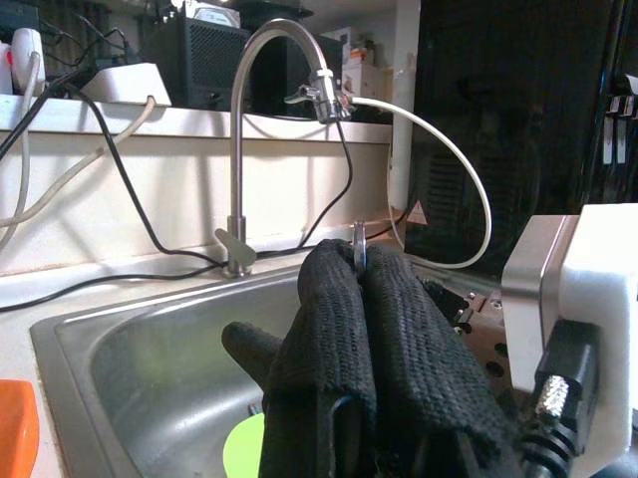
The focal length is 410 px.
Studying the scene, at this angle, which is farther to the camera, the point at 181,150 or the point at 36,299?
the point at 181,150

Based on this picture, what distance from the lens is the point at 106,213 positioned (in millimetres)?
531

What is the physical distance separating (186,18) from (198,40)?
3.4 centimetres

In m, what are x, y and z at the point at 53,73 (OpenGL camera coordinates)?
(-0.320, 0.203, -0.469)

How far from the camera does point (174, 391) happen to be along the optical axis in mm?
506

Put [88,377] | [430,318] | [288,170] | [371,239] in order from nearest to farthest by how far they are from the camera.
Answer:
[430,318]
[88,377]
[288,170]
[371,239]

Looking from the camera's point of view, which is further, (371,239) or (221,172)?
(371,239)

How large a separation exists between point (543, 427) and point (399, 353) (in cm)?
4.9

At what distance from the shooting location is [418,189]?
2.353 ft

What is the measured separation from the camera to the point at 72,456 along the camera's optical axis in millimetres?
260

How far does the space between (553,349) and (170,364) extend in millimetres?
487

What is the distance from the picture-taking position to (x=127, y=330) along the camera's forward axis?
0.450 metres

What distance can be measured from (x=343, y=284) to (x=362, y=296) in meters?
0.010

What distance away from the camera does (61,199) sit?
49.2 cm

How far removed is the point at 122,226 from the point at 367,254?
53.8cm

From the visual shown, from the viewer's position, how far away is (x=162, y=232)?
58.7cm

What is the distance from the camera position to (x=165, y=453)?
46.6cm

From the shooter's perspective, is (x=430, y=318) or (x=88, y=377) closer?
(x=430, y=318)

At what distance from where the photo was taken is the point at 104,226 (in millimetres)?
533

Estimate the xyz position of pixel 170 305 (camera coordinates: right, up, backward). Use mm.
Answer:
(-192, -78, -503)

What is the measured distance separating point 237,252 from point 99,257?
0.184 metres

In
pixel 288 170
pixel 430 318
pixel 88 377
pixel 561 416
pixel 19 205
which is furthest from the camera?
pixel 288 170

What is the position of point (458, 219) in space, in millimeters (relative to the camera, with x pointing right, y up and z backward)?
(224, 39, -665)
